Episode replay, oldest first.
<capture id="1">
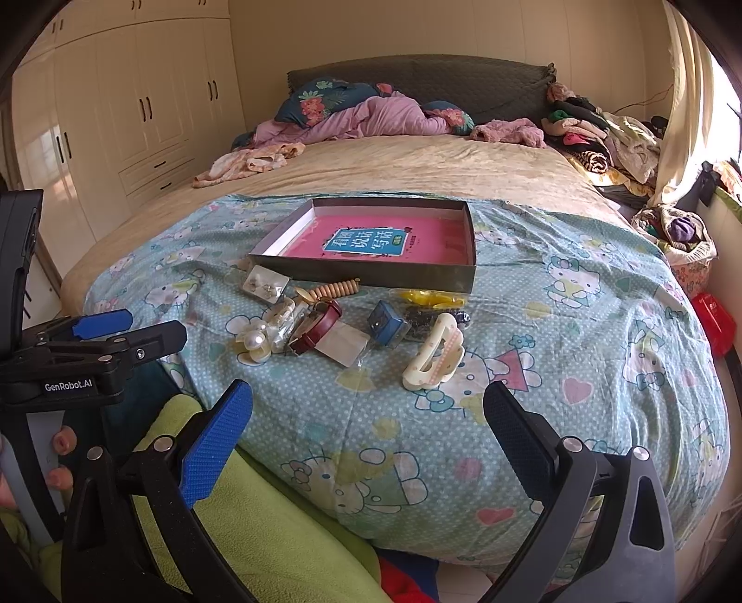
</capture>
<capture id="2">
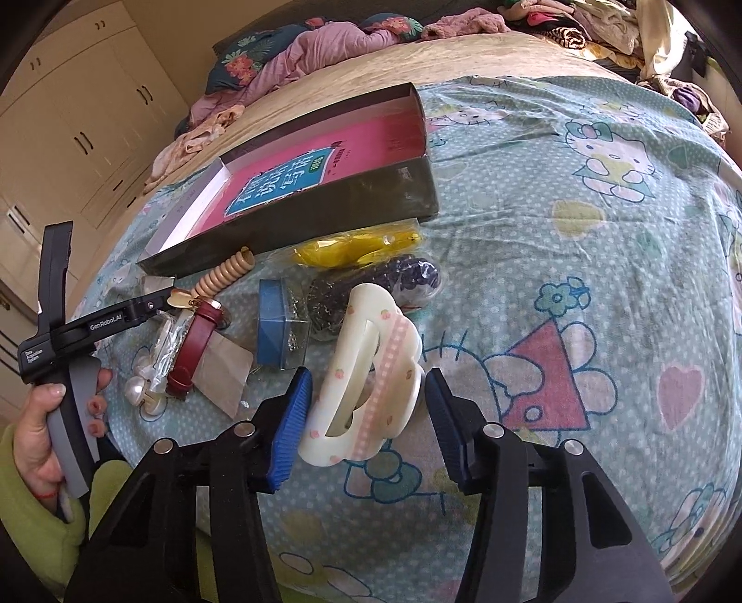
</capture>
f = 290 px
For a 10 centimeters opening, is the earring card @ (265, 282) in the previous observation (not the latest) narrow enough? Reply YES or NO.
YES

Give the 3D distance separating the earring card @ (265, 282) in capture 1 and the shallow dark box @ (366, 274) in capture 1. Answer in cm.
13.5 centimeters

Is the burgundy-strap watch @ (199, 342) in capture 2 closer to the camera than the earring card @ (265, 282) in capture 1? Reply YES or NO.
YES

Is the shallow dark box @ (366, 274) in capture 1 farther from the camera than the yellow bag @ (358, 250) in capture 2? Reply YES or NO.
YES

